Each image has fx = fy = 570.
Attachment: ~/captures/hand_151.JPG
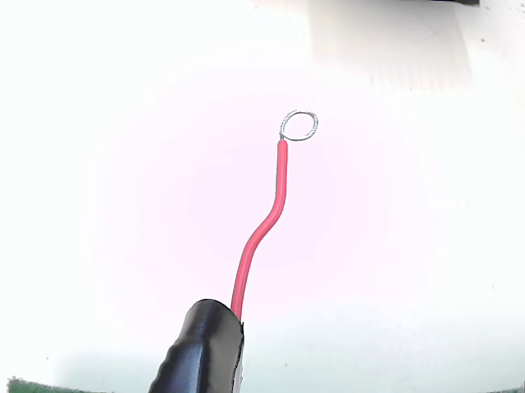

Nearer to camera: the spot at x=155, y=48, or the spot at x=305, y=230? The spot at x=305, y=230 is closest.
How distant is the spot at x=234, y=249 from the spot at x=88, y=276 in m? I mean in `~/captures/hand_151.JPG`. Somewhere around 0.070 m.
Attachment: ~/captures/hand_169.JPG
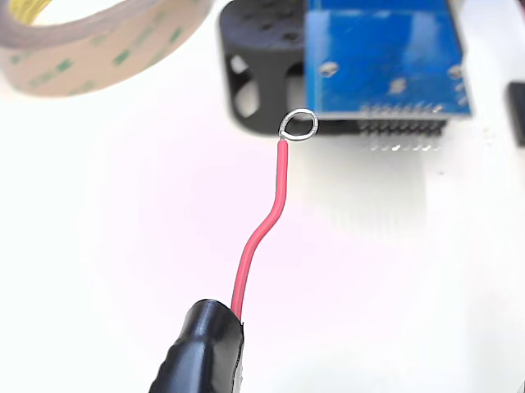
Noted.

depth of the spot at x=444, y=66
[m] Estimated at 0.289 m.
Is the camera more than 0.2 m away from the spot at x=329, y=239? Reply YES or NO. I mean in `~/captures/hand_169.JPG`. YES
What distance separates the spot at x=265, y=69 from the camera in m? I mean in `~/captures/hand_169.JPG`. Maybe 0.325 m.
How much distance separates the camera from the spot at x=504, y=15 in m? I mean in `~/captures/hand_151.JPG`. The camera is 0.309 m from the spot at x=504, y=15.
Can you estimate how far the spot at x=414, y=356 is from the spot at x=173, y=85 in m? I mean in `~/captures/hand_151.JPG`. Somewhere around 0.184 m.
